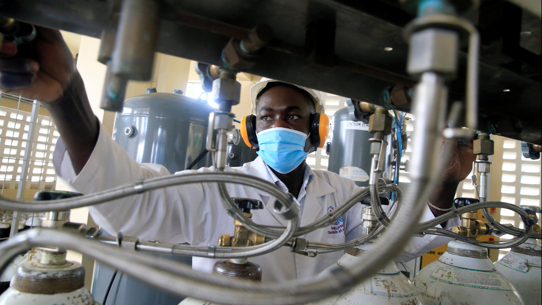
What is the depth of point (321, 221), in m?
0.469
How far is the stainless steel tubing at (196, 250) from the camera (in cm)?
42.5
